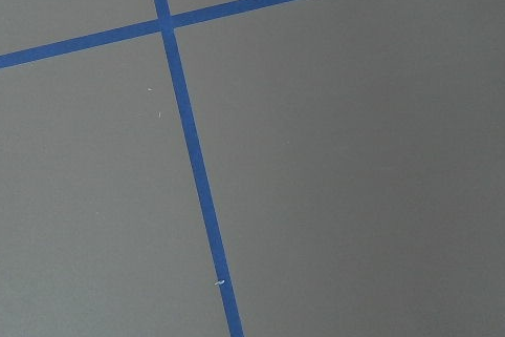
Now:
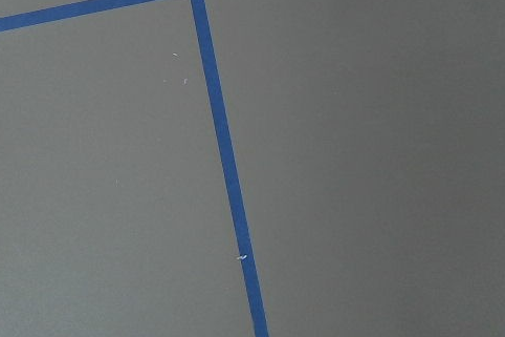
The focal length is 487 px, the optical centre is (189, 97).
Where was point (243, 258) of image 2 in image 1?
[221, 283]
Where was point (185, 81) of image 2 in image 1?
[160, 114]
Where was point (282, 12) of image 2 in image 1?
[249, 46]
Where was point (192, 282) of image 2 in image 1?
[173, 309]
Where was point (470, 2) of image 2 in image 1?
[427, 31]
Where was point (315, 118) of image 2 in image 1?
[285, 145]
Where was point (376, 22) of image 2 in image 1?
[339, 53]
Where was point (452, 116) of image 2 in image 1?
[414, 139]
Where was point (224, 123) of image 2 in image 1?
[199, 153]
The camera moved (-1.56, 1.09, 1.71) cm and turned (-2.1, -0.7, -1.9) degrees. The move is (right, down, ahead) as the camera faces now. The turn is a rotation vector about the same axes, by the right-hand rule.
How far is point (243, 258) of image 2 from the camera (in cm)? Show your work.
Match in image 1: (221, 283)
Lens distortion: small
With the camera's turn undone = (221, 283) rotated by (2.1, 0.7, 1.9) degrees = (221, 264)
Parallax in x = 221 - 243 = -22 px
Pixels from centre = 221 - 189 = 32 px
Depth = (focal length × move right - pixels from centre × move ahead) / parallax = (487 × (-1.56) - 32 × 1.71) / (-22) = (-759.72 - 54.72) / (-22) = -814.44 / (-22) = 37.0 cm
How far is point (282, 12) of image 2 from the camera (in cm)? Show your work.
Match in image 1: (249, 46)
Lens distortion: small
With the camera's turn undone = (249, 46) rotated by (2.1, 0.7, 1.9) degrees = (257, 30)
Parallax in x = 257 - 282 = -25 px
Pixels from centre = 257 - 189 = 68 px
Depth = (focal length × move right - pixels from centre × move ahead) / parallax = (487 × (-1.56) - 68 × 1.71) / (-25) = (-759.72 - 116.28) / (-25) = -876 / (-25) = 35.0 cm
